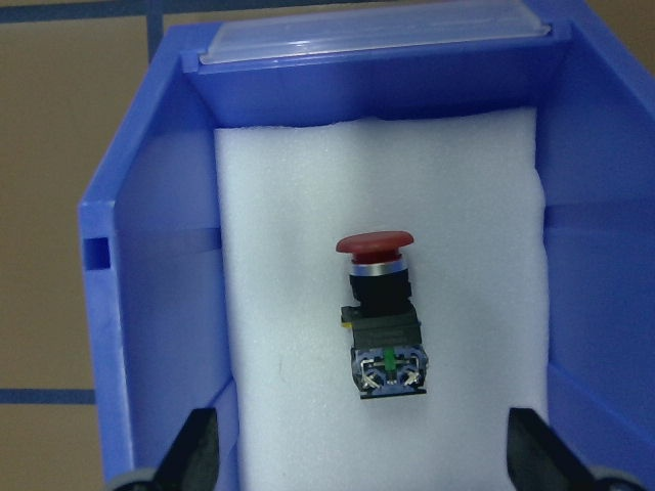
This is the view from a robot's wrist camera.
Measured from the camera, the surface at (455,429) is 25.8 centimetres away.
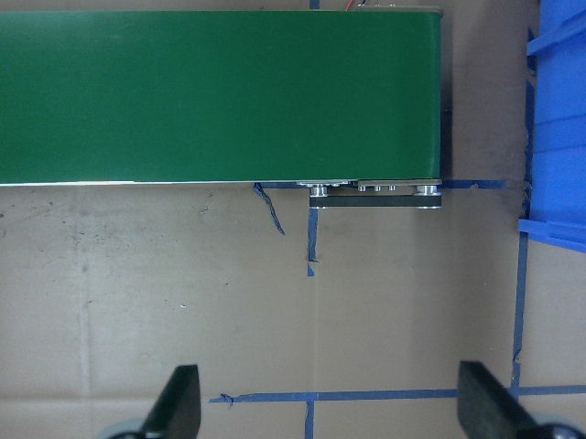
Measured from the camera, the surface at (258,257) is 46.3 centimetres away.
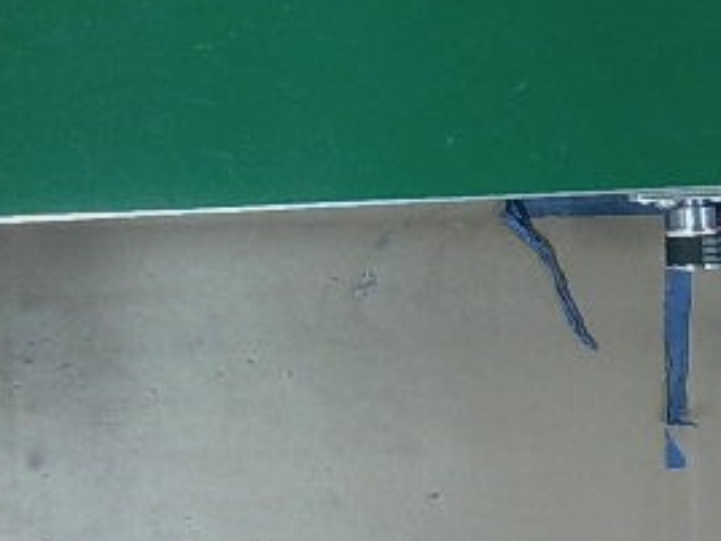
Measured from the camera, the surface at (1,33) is 41.7 centimetres away.
